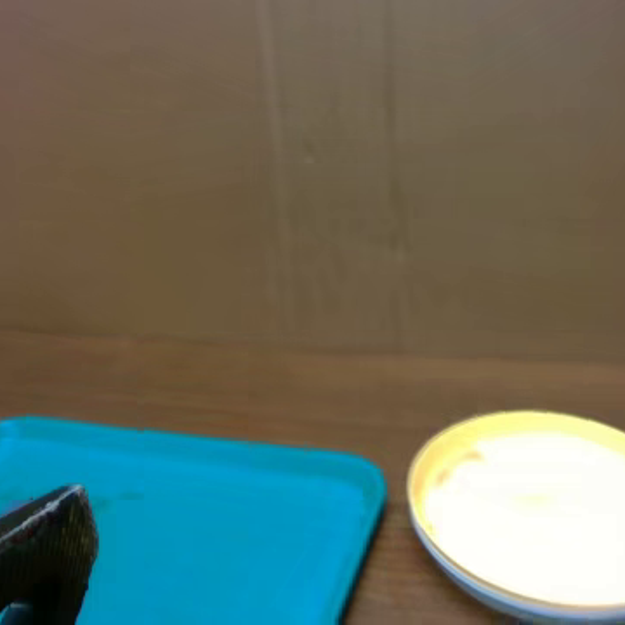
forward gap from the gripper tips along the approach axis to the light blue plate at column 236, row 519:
23.6 centimeters.
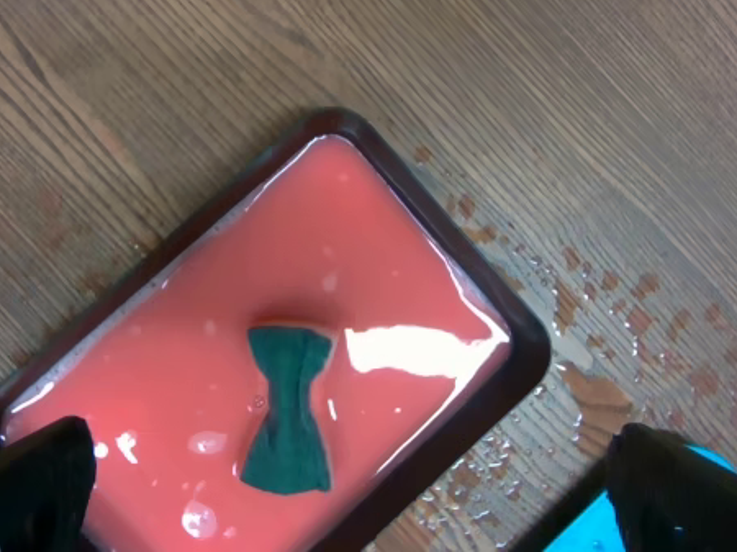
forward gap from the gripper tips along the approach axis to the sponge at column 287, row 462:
13.3 centimeters.
